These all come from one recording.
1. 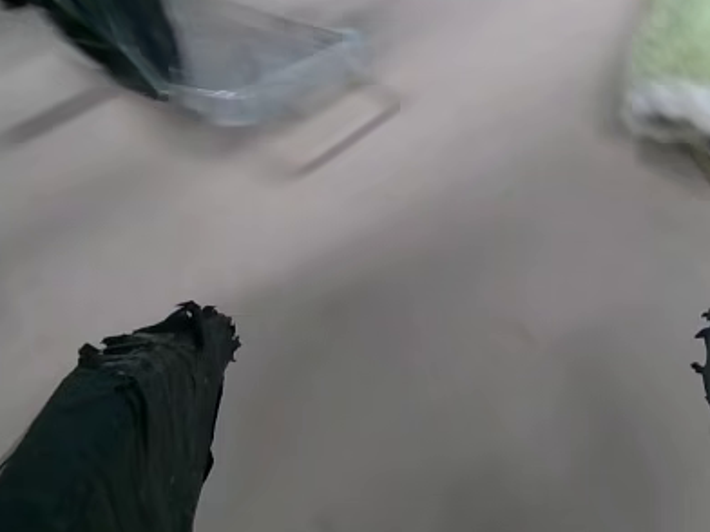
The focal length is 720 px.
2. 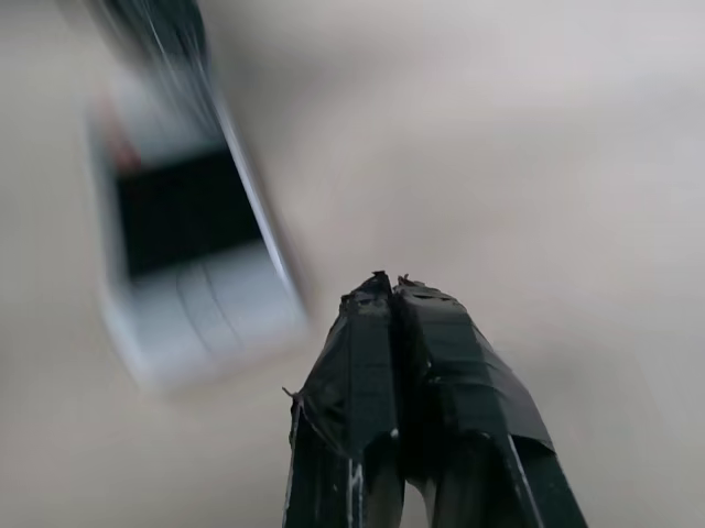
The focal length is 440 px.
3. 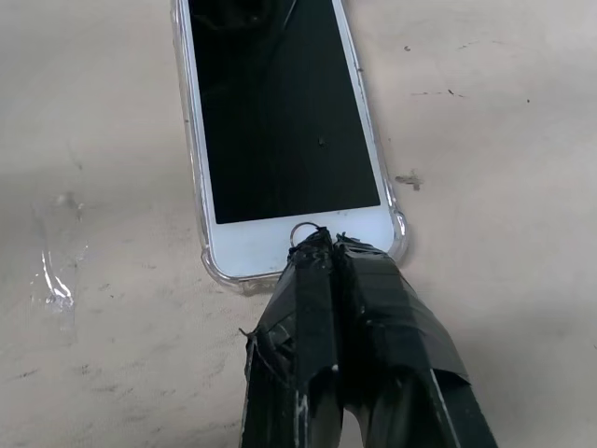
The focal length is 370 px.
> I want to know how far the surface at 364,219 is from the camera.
It's about 0.105 m away.
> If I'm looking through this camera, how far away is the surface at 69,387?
Around 0.092 m.
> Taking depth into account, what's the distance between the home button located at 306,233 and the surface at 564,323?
approx 0.074 m
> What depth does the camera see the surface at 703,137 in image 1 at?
The depth is 0.217 m.
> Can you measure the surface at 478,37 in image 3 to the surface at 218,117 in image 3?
It comes to 0.092 m.
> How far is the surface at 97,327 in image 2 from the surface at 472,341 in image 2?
Approximately 0.118 m.
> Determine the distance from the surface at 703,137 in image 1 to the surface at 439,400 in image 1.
Estimated: 0.129 m.
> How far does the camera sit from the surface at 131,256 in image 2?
About 0.144 m from the camera.
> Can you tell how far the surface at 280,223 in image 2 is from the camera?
Maybe 0.157 m.
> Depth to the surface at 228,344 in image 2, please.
Depth: 0.134 m.
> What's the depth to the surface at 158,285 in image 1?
0.196 m, roughly.
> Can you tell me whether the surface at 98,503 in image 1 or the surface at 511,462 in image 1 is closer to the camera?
the surface at 98,503 in image 1
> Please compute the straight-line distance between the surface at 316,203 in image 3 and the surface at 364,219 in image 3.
My estimate is 0.014 m.
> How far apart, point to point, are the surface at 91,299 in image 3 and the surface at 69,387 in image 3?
Looks like 0.022 m.
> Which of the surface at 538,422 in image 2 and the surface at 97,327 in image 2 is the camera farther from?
the surface at 97,327 in image 2
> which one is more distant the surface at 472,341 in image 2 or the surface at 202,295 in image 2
The surface at 202,295 in image 2 is farther.
